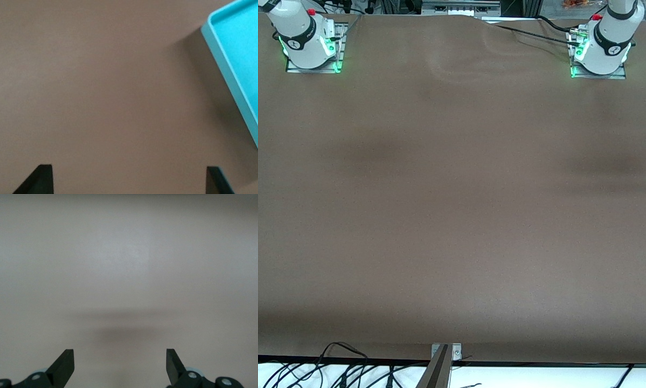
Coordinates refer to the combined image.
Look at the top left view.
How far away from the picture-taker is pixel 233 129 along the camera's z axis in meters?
0.535

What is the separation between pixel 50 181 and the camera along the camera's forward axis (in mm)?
153

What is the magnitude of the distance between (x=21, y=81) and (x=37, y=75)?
0.117 feet

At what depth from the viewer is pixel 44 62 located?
0.529 meters

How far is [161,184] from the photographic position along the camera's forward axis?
1.819ft

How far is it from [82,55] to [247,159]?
40.5 centimetres

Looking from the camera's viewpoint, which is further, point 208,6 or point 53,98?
point 53,98

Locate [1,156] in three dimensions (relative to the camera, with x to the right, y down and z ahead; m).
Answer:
(-0.258, 0.118, 0.558)

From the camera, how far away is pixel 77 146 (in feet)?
1.804

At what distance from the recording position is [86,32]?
1.701 ft

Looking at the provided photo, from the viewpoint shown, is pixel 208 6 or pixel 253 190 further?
pixel 253 190

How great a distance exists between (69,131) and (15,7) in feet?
0.881

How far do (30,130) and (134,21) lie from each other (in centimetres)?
30.4

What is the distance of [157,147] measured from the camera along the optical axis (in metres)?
0.544

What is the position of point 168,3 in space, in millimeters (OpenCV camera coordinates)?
(79, -187, 504)

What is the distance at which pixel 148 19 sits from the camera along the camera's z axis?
20.08 inches
